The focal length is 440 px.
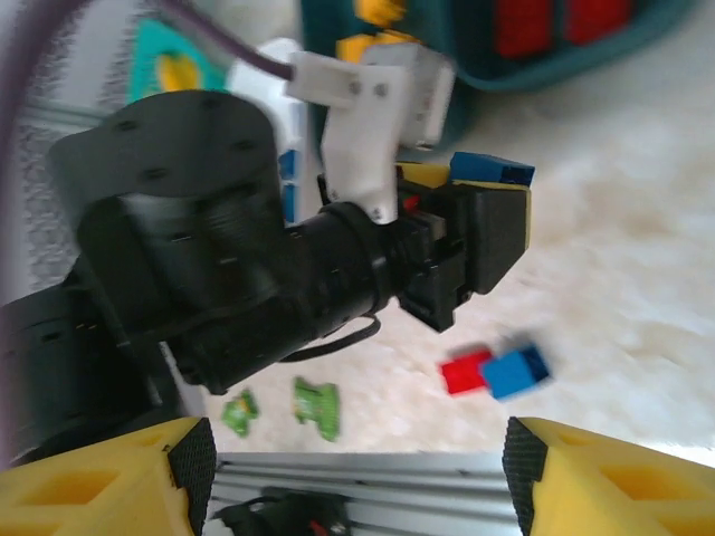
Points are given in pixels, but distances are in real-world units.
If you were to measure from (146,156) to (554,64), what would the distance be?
251 millimetres

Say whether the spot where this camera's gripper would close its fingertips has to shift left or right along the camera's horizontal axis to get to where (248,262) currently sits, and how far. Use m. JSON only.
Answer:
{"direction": "left", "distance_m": 0.037}

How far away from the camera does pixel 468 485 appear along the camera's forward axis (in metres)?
0.421

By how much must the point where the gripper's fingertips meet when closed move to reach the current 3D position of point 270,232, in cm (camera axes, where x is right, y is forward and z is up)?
(-2.9, 5.2, 4.8)

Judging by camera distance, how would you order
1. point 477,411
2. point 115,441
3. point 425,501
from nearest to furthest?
point 115,441
point 477,411
point 425,501

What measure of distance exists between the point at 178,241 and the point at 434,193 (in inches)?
5.01

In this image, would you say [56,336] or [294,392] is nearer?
[56,336]

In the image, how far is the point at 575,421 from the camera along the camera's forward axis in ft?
1.113

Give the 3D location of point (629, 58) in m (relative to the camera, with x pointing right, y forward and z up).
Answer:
(0.186, 0.297, 0.147)

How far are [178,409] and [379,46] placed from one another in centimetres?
17.2

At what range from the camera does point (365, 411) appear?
1.669 feet

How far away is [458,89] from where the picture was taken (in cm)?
35.6

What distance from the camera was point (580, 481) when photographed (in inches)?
2.53

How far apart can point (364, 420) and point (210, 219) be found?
1.415ft

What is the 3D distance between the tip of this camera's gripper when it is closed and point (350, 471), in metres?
0.498

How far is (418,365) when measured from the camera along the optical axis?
1.475 ft

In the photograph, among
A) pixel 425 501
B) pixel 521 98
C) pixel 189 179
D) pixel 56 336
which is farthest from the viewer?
pixel 425 501

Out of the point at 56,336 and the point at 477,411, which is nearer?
the point at 56,336

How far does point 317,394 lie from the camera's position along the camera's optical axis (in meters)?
0.554

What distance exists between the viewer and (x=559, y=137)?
13.17 inches

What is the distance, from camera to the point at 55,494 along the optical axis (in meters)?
0.067

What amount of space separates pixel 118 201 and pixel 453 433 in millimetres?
385

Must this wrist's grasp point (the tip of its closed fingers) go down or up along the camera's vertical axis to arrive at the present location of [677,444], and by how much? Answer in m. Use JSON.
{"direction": "down", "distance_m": 0.081}

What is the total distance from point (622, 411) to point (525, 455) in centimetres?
29.0

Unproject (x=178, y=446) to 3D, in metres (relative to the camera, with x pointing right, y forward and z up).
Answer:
(-0.031, 0.077, -0.030)

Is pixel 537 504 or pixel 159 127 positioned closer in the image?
pixel 537 504

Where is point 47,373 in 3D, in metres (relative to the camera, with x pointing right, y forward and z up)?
(-0.110, 0.154, -0.036)
